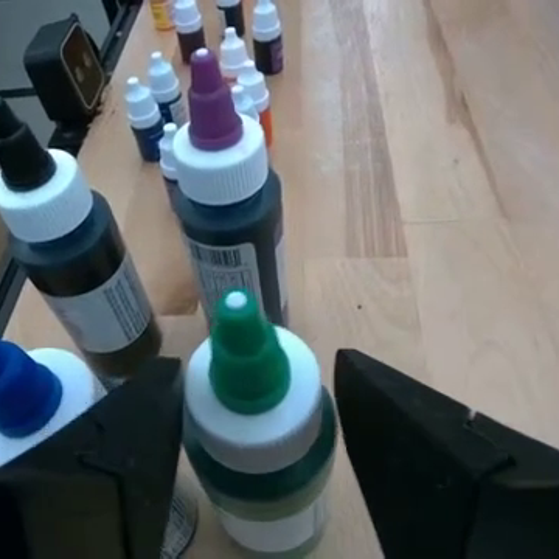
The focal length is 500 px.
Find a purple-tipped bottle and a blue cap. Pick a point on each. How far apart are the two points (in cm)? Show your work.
Purple-tipped bottle: pixel (229, 204), depth ≈ 14.8 cm
Blue cap: pixel (14, 387), depth ≈ 8.9 cm
Gap in the image plane ≈ 5.8 cm
Depth gap = 14.8 − 8.9 = 5.9 cm
Total distance = √(gap in the image plane² + depth gap²) = √(5.8² + 5.9²) = 8.3 cm
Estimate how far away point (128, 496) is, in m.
0.06
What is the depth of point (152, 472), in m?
0.07
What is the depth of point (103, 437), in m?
0.07
